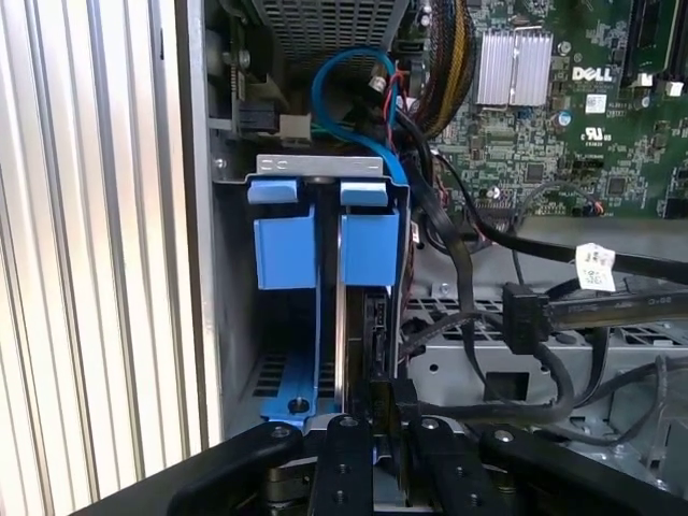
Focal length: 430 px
Would a finger opening of 10 millimeters be wide enough for the blue clips?
Answer: no
For reaching the disk, does the blue clips go up or down in the picture?
Answer: down
